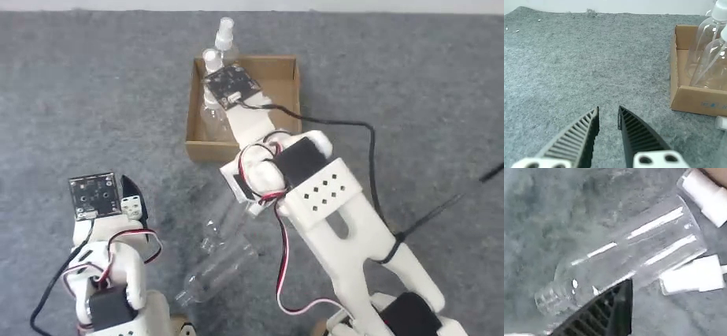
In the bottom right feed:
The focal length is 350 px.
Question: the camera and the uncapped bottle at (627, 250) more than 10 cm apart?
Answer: Yes

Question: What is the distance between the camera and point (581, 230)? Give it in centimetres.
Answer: Approx. 26.2 cm

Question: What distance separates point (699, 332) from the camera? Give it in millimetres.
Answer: Approx. 243 mm

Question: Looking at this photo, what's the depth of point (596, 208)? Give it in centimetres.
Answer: Approx. 26.0 cm

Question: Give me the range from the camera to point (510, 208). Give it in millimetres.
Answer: Approx. 271 mm

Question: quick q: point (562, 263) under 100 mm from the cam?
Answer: No

